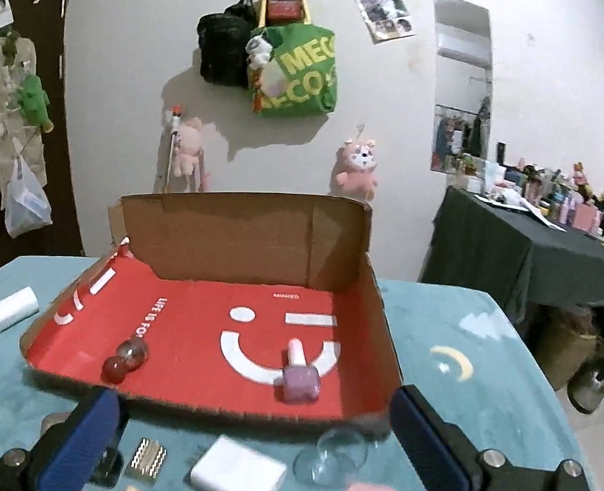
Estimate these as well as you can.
Straight-line distance, the white box seen at (239, 474) to the red-lined cardboard box seen at (380, 318): 191 millimeters.
A straight line from the dark red glossy bottle seen at (124, 359) to the surface at (443, 448) would be 312 millimeters long.
The distance between the lens and the red-lined cardboard box seen at (380, 318) is 308 millimeters.
The pink-capped purple bottle seen at (299, 377) appears at a camera distance of 287 millimeters.
